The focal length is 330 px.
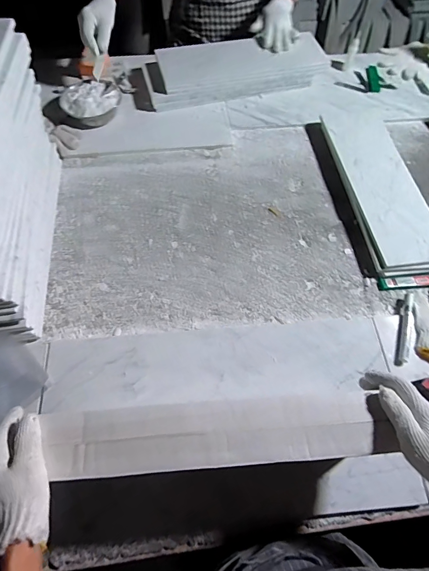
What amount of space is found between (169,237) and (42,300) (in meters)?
0.284

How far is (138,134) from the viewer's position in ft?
2.897

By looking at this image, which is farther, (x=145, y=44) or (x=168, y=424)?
(x=145, y=44)

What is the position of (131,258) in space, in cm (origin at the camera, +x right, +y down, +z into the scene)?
(-17.7, -5.8, 70.8)

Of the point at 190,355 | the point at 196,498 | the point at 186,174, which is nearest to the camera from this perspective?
the point at 196,498

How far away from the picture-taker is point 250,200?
30.89 inches

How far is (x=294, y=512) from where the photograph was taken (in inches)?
19.97

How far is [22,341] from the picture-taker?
0.575 metres

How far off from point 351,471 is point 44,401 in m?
0.518

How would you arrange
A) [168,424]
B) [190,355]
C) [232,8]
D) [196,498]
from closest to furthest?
[168,424] → [196,498] → [190,355] → [232,8]

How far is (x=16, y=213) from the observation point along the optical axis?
55.7 centimetres

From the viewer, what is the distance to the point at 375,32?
6.117ft

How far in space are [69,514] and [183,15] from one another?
4.404 feet

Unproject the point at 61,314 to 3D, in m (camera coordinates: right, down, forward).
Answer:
(-0.298, 0.056, 0.647)

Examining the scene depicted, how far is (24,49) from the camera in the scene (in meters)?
0.607

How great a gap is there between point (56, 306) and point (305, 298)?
1.623ft

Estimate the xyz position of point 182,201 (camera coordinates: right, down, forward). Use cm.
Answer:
(-7.6, -19.6, 77.5)

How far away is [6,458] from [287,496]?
399 millimetres

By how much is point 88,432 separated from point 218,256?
42.7cm

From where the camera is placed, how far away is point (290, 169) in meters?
0.833

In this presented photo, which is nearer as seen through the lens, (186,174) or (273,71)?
(186,174)

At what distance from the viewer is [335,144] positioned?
82.4 centimetres
